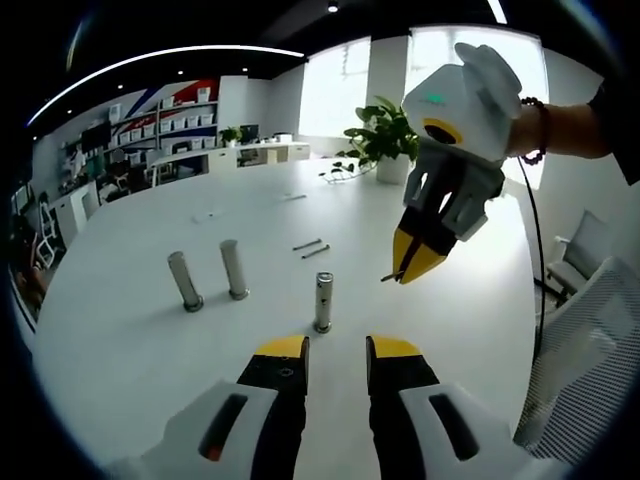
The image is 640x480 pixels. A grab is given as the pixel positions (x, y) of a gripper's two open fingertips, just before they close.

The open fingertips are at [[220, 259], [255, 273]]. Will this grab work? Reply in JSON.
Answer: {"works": true}

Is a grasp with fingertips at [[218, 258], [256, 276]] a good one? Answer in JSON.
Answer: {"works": true}

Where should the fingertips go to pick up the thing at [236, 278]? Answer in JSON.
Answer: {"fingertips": [[215, 273], [251, 265]]}

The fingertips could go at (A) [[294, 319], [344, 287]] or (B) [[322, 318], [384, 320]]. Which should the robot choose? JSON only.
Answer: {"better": "A", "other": "slips"}

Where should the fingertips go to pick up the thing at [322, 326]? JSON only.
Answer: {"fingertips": [[307, 302], [338, 305]]}

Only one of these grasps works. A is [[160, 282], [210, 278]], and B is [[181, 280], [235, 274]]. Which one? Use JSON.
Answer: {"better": "A", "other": "finger_hits_object"}

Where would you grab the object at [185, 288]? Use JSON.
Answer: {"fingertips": [[167, 288], [200, 274]]}

